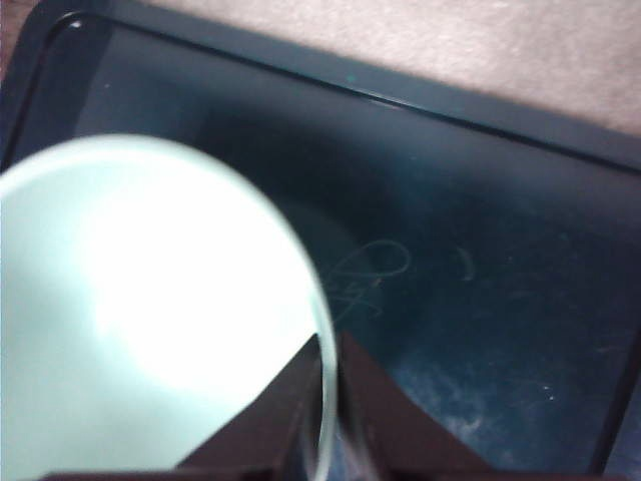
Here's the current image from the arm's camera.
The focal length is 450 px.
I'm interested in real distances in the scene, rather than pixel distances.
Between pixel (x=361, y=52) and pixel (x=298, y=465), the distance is 138 mm.
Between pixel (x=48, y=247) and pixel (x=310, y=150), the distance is 90 mm.
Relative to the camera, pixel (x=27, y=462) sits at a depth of 132 mm.
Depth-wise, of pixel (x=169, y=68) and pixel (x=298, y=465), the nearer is pixel (x=298, y=465).
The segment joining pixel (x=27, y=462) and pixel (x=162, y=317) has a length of 55 mm.
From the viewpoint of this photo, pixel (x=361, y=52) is 165 mm away.
